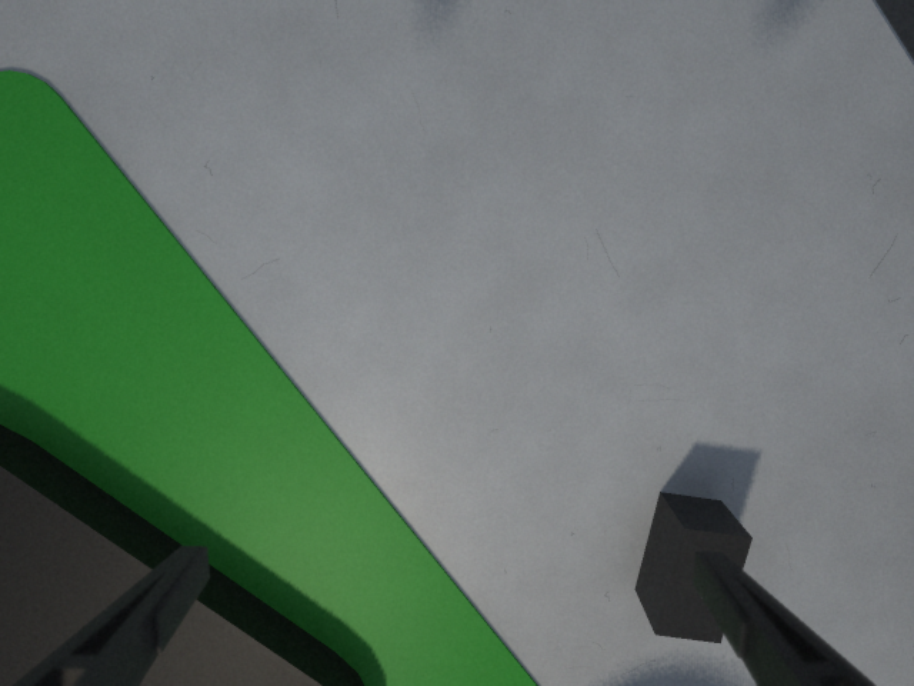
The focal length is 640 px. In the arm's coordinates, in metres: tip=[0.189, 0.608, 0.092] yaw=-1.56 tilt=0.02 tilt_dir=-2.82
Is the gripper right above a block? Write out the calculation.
Block: pixel (674, 559)
Spot straight below the gripper: (451, 368)
Gap right in the image ≈ 0.073 m
Gap up in the image ≈ -0.057 m
Image right, in the arm's axes = (cos(yaw), sin(yaw)) = (cos(-1.56), sin(-1.56)) = (0.011, -1.000)
Image up, in the arm's axes = (-sin(yaw), cos(yaw)) = (1.000, 0.011)
Move = gap right * image right + gap up * image up = 0.073 * (0.011, -1.000) + (-0.057) * (1.000, 0.011) = (-0.056, -0.074) m
Target = tip + move = (0.189, 0.608) + (-0.056, -0.074) = (0.133, 0.534) m
Distance to move = sqrt((-0.056)^2 + (-0.074)^2) = 0.093 m
Lined up (within 0.02 m)? 0.093 >= 0.02, so no
